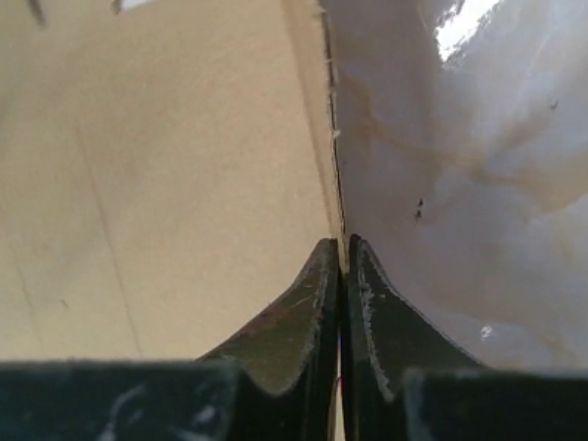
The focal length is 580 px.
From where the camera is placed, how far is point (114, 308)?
229 millimetres

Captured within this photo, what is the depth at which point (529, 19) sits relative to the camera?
12.9 cm

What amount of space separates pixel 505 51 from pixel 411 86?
26 millimetres

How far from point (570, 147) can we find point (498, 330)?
0.184 feet

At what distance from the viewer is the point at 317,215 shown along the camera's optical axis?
180mm

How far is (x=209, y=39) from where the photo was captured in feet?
0.603

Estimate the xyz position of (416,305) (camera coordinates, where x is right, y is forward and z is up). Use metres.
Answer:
(0.036, 0.170, -0.025)

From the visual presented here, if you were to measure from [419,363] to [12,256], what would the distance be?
208 millimetres

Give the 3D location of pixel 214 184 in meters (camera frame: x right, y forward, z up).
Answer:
(-0.026, 0.197, 0.012)

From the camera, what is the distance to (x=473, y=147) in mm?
146

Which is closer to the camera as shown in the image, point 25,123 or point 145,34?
point 145,34

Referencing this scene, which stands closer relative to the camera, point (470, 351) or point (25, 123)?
point (470, 351)

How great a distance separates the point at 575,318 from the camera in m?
0.149

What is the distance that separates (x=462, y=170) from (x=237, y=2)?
0.284 ft

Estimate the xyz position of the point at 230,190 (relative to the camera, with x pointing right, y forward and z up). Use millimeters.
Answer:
(-20, 194, 10)

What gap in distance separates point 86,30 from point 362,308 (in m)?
0.152

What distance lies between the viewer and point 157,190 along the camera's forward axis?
0.682ft

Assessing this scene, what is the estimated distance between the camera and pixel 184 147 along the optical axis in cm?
19.9

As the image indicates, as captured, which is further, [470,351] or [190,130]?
[190,130]

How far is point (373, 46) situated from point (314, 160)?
4.2 centimetres

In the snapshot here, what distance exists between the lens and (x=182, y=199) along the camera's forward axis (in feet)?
0.670

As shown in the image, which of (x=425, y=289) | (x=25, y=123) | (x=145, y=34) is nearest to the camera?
(x=425, y=289)

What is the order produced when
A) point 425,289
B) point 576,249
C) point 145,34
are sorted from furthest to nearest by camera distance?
point 145,34 → point 425,289 → point 576,249
